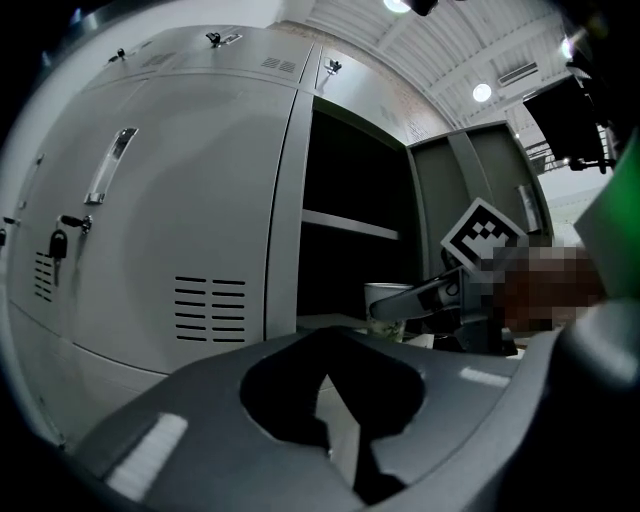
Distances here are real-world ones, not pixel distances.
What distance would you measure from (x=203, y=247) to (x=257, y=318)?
0.083 m

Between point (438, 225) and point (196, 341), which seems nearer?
point (196, 341)

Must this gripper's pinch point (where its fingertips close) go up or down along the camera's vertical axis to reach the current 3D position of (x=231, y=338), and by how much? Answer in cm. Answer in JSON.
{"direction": "down", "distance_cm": 2.5}

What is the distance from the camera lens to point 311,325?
1.010 ft

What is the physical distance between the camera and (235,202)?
0.132 meters

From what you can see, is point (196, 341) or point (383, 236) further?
point (383, 236)

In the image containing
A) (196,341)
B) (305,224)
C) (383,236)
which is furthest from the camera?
(383,236)

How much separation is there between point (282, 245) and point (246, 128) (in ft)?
0.506

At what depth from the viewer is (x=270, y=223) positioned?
14.8 centimetres

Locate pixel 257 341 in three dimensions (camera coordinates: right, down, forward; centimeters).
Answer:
(-6.2, 8.4, 12.6)

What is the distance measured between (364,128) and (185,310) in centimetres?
40.8

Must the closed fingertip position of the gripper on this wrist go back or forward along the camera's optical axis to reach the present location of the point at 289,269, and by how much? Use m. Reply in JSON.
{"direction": "forward", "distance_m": 0.041}

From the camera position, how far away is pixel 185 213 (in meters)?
0.110

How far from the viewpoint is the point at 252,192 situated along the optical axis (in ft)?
0.461

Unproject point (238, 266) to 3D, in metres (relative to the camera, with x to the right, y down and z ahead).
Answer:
(-0.077, 0.012, 0.129)

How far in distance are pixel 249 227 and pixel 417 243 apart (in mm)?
301

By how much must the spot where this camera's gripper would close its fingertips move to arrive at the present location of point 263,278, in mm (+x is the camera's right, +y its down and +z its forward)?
(-64, -30, 28)

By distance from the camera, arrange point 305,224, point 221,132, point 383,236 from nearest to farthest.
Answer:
point 221,132
point 305,224
point 383,236

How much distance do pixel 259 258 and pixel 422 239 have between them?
0.284 metres

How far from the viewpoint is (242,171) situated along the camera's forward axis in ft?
0.450

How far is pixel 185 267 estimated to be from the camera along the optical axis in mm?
107

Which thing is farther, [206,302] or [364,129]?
[364,129]

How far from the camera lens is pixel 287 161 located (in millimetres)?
161

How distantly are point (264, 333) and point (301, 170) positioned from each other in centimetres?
18.6

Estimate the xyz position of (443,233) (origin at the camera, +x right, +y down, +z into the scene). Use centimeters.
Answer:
(23.3, -4.0, 24.3)

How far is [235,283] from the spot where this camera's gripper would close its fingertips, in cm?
9.2

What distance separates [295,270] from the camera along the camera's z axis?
15.4 centimetres
